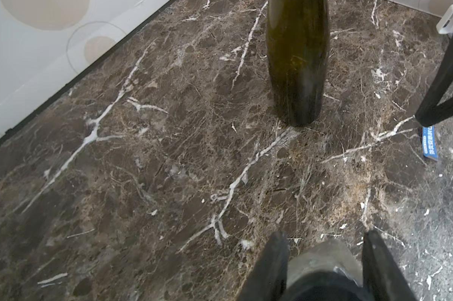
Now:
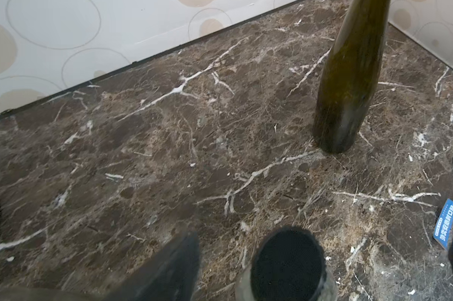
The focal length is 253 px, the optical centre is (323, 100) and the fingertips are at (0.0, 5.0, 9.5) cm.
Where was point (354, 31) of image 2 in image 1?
out of view
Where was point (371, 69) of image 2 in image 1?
[321, 25]
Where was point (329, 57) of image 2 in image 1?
[267, 28]
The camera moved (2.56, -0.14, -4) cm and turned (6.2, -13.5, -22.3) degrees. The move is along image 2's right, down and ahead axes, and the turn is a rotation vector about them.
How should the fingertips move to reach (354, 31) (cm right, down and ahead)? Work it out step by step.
Same point in image 1: out of view, so can't triangulate
Depth by eye ≈ 26.5 cm
Right of the camera ≈ 3.2 cm
Down from the camera ≈ -6.8 cm
From the fingertips = (right, down, depth) - fingertips = (3.2, -6.8, 26.5) - (0.0, 5.0, 9.5) = (3.2, -11.8, 17.0) cm
Between the fingers? no
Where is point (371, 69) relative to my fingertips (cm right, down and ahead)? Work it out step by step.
Same point in image 1: (321, 25)
Lens distortion: small
With the camera's turn undone = (321, 25) rotated by (-6.2, 13.5, 22.3) degrees = (404, 68)
Shift in x = 404 - 371 = 33 px
Pixels from centre = 404 - 323 = 81 px
Depth = (focal length · move right - pixels from centre · move ahead) / shift = (253 · 2.56 - 81 · (-4)) / 33 = (647.68 - (-324)) / 33 = 971.68 / 33 = 29.4 cm
Right of the camera ≈ 5.6 cm
Down from the camera ≈ -3.3 cm
From the fingertips = (right, down, depth) - fingertips = (5.6, -3.3, 29.4) - (0.0, 5.0, 9.5) = (5.6, -8.3, 19.9) cm
Between the fingers? no
